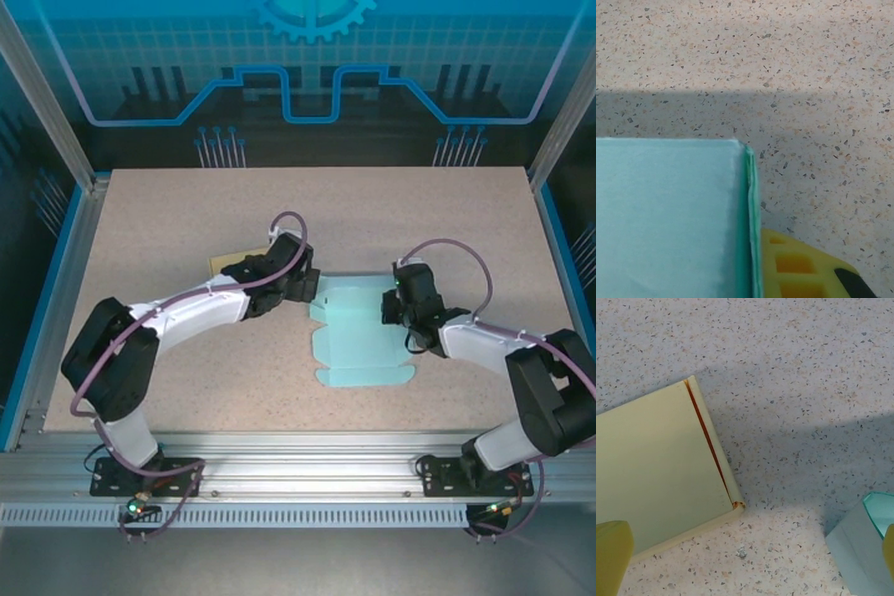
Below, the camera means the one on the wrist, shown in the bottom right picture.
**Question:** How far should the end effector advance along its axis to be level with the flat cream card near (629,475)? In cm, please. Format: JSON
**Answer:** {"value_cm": 7.0}

